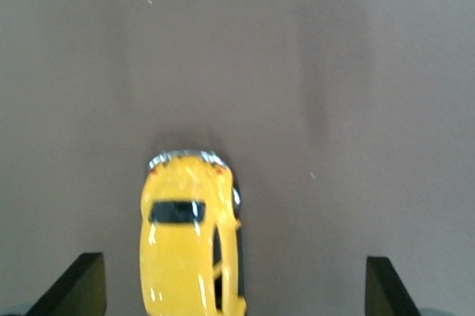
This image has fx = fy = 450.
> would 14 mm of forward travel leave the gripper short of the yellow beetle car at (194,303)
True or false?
True
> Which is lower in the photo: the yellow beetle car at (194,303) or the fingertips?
The yellow beetle car at (194,303)
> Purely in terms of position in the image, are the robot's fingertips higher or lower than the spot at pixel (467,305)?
Higher
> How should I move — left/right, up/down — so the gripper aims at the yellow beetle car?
21 mm left, then 32 mm down
